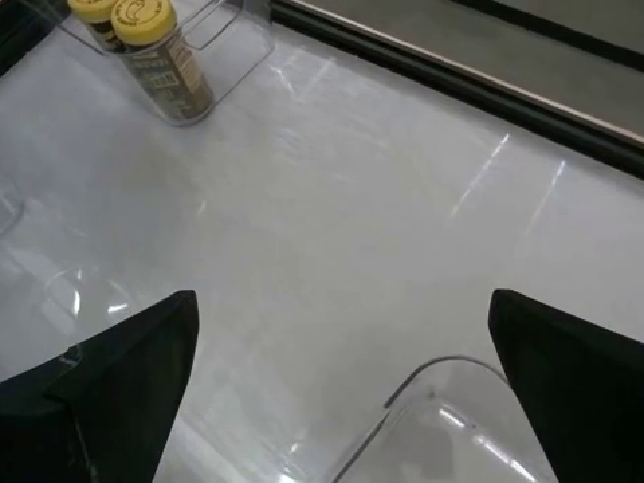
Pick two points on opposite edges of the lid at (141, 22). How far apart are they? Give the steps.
True span ≈ 4.8 cm
Edge pixels: (112, 22), (175, 22)
Span in the image = 175 - 112 = 63 px
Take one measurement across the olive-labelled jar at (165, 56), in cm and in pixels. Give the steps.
True span ≈ 5.4 cm
Edge pixels: (131, 72), (187, 47)
Span in the image = √((187 - 131)² + (72 - 47)²) = 61 px
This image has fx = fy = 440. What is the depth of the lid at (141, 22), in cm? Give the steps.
Depth = focal length × true span / span in the image = 440 × 4.8 / 63 = 33.5 cm
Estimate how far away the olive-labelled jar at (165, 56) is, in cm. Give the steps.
Depth = focal length × true span / span in the image = 440 × 5.4 / 61 = 39.0 cm
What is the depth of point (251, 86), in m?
0.444
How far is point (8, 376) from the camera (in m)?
0.354
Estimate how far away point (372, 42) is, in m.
0.429
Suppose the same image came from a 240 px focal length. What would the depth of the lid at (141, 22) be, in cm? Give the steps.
Depth = focal length × true span / span in the image = 240 × 4.8 / 63 = 18.3 cm
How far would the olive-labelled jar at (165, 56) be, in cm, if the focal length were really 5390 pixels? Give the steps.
Depth = focal length × true span / span in the image = 5390 × 5.4 / 61 = 477.1 cm
